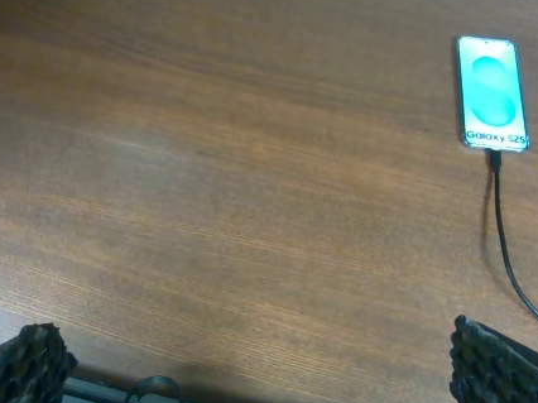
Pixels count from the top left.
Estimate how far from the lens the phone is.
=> 17.9 inches
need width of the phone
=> 2.7 inches
